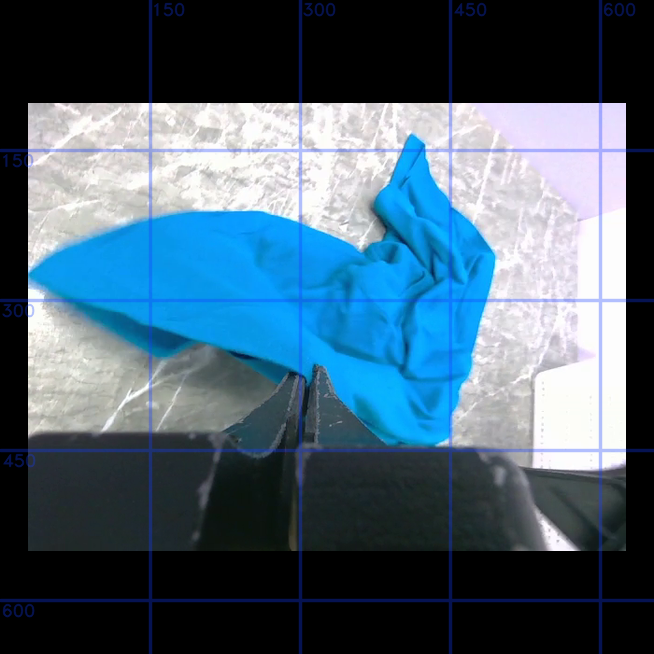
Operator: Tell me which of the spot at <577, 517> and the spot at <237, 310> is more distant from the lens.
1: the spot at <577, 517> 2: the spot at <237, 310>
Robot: 1: the spot at <577, 517>
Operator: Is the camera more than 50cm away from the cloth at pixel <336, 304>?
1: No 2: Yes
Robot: 1: No
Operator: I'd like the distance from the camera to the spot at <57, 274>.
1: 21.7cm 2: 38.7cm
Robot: 1: 21.7cm
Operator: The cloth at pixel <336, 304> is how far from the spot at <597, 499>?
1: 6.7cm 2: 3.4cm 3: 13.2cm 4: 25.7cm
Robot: 4: 25.7cm
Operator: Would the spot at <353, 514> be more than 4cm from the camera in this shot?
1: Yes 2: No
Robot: 2: No
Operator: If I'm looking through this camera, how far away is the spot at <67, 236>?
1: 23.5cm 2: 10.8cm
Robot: 1: 23.5cm
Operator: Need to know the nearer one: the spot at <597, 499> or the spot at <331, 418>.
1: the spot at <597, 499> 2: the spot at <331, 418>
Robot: 2: the spot at <331, 418>
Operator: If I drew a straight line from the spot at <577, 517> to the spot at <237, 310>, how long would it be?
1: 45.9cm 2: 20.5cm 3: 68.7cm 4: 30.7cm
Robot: 4: 30.7cm
